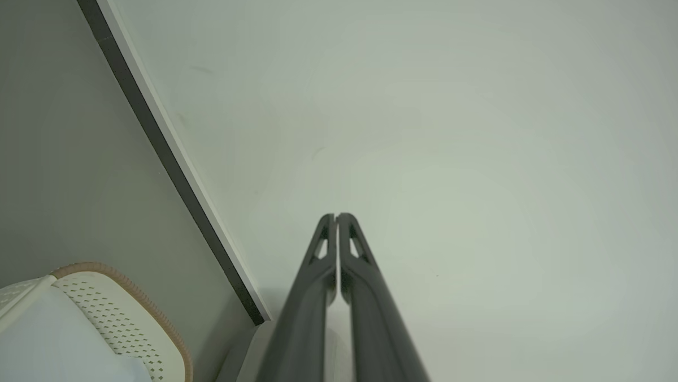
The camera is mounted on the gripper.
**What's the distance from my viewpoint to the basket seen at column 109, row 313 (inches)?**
around 15.0 in

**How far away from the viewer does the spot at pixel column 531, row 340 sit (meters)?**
around 0.831 m

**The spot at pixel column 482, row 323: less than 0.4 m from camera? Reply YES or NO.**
NO

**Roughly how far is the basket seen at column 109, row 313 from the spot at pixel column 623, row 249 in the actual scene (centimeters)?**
around 106.3 cm

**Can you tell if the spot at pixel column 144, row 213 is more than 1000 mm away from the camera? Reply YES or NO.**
NO

